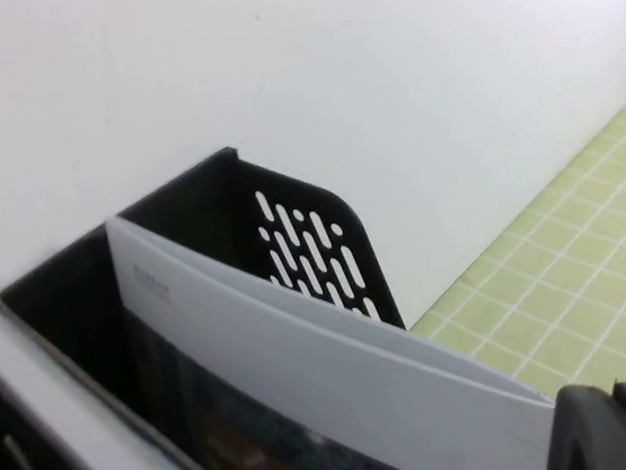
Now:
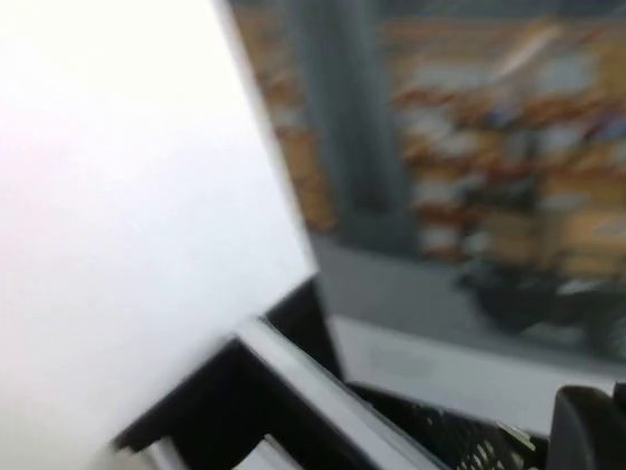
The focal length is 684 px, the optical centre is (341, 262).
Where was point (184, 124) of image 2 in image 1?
out of view
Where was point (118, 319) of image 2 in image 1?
out of view
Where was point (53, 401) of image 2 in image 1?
out of view
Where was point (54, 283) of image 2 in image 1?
out of view
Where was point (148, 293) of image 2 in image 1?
out of view
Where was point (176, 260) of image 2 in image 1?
out of view
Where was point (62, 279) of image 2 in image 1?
out of view
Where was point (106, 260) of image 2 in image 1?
out of view
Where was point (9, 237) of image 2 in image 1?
out of view
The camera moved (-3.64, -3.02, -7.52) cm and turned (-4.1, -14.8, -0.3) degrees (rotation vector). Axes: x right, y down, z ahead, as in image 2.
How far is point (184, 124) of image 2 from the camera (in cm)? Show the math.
In image 1: out of view, so can't triangulate
Estimated depth ~ 35.6 cm
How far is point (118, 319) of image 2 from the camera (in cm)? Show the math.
In image 1: out of view, so can't triangulate
Estimated depth ~ 37.9 cm
